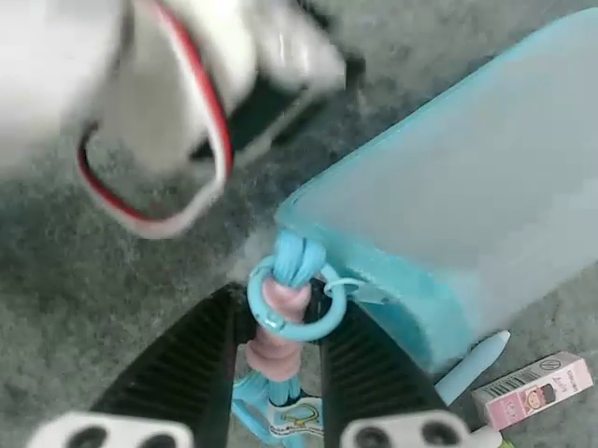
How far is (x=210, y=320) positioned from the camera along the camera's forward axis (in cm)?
10.7

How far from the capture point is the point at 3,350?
0.193 m

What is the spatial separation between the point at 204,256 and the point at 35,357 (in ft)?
0.292

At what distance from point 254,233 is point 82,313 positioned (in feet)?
0.288

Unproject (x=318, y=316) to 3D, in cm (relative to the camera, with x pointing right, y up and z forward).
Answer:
(0.3, -2.6, 11.6)

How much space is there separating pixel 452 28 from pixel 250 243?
0.159 metres

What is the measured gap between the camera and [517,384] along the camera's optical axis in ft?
0.715

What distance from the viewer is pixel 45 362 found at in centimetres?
19.5

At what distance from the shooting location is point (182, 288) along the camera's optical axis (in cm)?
20.5

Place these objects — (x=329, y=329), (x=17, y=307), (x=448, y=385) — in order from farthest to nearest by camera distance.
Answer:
(x=448, y=385) > (x=17, y=307) > (x=329, y=329)

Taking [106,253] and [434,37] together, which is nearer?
[106,253]

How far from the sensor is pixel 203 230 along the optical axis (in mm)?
207

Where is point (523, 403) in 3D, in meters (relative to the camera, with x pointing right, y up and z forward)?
(0.109, -0.091, 0.213)

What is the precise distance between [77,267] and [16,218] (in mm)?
35

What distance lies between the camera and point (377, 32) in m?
0.223

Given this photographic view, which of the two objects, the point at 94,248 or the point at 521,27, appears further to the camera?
the point at 521,27

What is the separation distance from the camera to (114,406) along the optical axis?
0.078m
